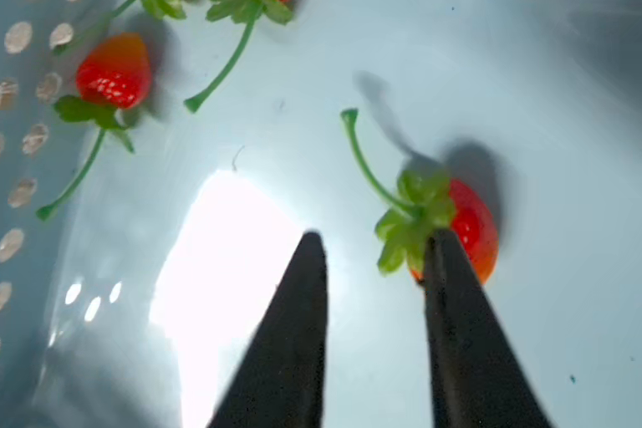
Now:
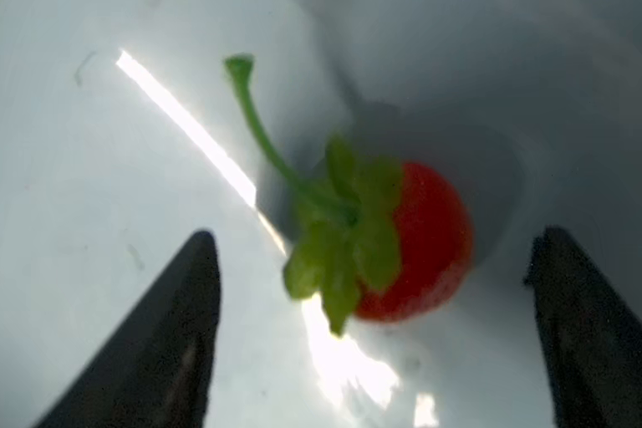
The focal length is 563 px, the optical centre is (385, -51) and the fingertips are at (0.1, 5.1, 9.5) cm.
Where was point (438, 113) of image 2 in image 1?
[459, 153]
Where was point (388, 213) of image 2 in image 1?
[442, 209]
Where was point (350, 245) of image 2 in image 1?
[420, 231]
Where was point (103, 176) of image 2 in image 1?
[249, 229]
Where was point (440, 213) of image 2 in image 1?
[471, 207]
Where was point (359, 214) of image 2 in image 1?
[425, 211]
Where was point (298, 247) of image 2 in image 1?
[388, 236]
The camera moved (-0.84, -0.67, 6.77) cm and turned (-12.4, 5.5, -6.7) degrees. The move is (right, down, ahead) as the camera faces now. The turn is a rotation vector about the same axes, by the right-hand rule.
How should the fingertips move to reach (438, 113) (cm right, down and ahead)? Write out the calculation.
Same point in image 1: (459, 153)
Lens distortion: small, but non-square pixels can throw off triangulation
Estimated depth ≈ 10.5 cm
Right of the camera ≈ 1.0 cm
Down from the camera ≈ 2.9 cm
From the fingertips = (right, down, depth) - fingertips = (1.0, 2.9, 10.5) - (0.1, 5.1, 9.5) = (0.9, -2.2, 1.0) cm
Between the fingers? no
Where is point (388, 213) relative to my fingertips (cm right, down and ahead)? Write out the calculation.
Same point in image 1: (442, 209)
Lens distortion: small
Without the rotation = (442, 209) rotated by (12.4, -5.5, 6.7) degrees = (364, 74)
Disparity in y = 74 - 213 = -139 px
Pixels from centre = 74 - (-51) = 125 px
Depth = (focal length · move down - pixels from centre · move ahead) / disparity = (563 · (-0.67) - 125 · 6.77) / (-139) = (-377.21 - 846.25) / (-139) = -1223.46 / (-139) = 8.8 cm
Right of the camera ≈ 0.0 cm
Down from the camera ≈ 3.8 cm
From the fingertips = (right, down, depth) - fingertips = (0.0, 3.8, 8.8) - (0.1, 5.1, 9.5) = (-0.1, -1.3, -0.7) cm
Between the fingers? maybe
